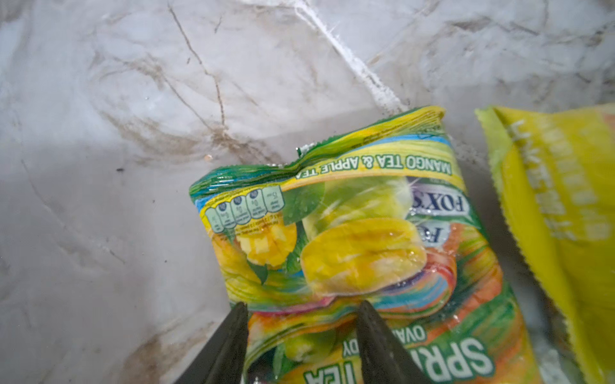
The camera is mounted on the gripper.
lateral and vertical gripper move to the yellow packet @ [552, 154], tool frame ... right: 0.094 m and up: 0.063 m
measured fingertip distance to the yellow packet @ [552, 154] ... 0.115 m
